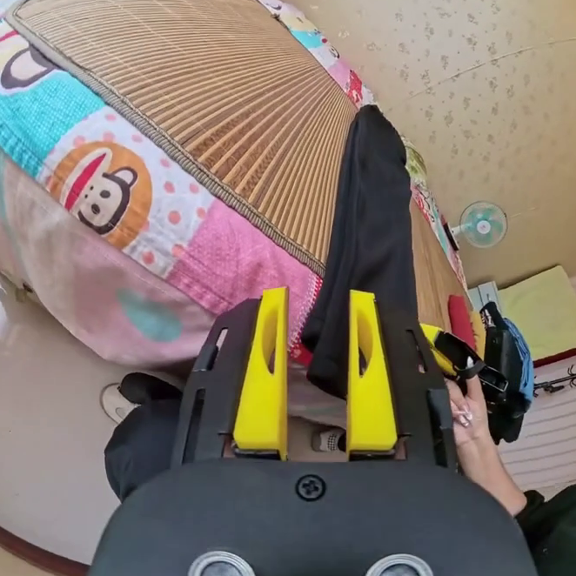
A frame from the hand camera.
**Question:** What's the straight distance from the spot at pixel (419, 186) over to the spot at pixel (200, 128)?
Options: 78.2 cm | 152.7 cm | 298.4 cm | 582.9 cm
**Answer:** 152.7 cm

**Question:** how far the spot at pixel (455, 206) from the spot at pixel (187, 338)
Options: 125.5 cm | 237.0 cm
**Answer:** 237.0 cm

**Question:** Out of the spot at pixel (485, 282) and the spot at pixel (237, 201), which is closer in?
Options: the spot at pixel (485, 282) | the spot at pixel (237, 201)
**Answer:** the spot at pixel (237, 201)

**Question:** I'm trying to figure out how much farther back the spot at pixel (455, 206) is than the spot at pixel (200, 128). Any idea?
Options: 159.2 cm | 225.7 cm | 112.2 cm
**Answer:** 159.2 cm

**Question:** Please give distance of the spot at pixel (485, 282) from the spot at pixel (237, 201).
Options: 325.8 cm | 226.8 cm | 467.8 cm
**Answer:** 325.8 cm

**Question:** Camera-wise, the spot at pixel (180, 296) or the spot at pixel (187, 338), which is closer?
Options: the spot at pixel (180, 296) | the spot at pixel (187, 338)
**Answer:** the spot at pixel (180, 296)

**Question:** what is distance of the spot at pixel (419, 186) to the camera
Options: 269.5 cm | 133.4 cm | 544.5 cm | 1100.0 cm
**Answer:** 133.4 cm

